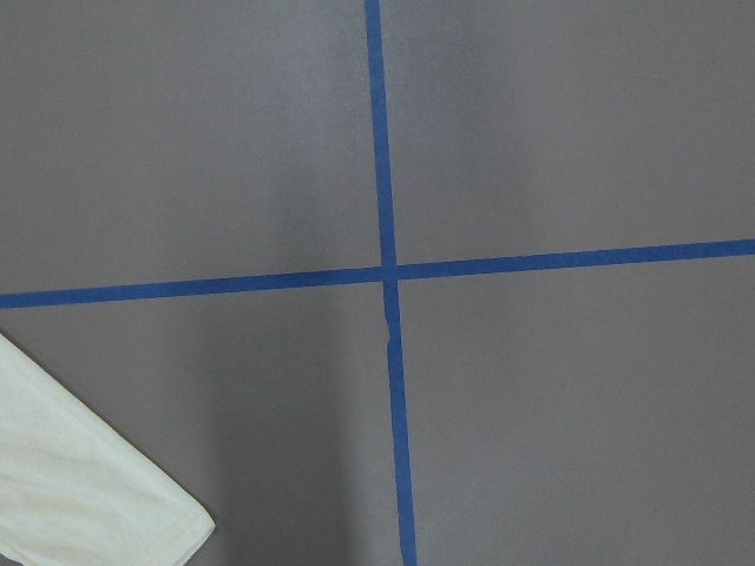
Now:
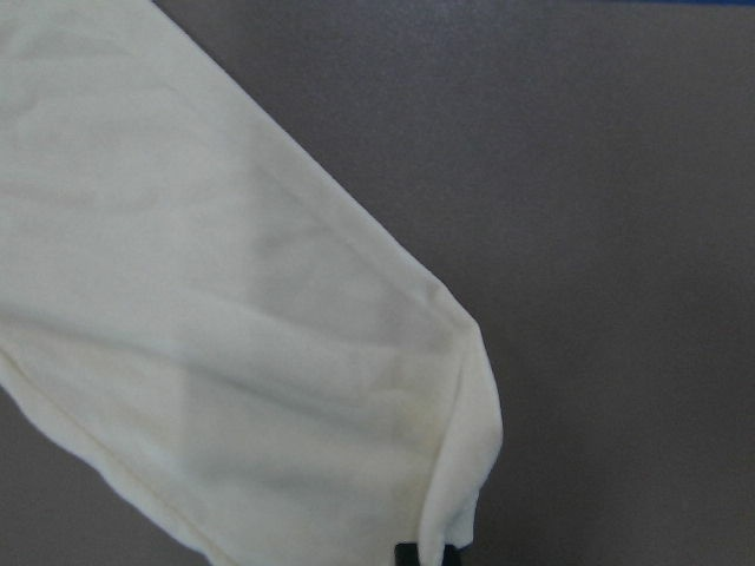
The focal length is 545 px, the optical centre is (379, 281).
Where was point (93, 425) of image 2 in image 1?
out of view
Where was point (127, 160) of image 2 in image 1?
out of view
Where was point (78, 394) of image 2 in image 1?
out of view
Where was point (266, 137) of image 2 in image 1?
[36, 369]
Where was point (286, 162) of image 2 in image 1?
[45, 379]
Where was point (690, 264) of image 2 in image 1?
[224, 404]
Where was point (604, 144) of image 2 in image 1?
[181, 355]
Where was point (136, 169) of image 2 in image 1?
out of view
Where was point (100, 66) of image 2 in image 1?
out of view
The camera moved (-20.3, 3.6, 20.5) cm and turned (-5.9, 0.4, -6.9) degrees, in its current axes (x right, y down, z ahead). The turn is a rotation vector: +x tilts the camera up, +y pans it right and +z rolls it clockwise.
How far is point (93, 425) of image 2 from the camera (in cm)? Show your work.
Match in image 1: out of view, so can't triangulate
Estimated depth ≈ 16.7 cm
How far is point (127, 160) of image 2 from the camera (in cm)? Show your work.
Match in image 1: out of view, so can't triangulate
Estimated depth ≈ 16.5 cm
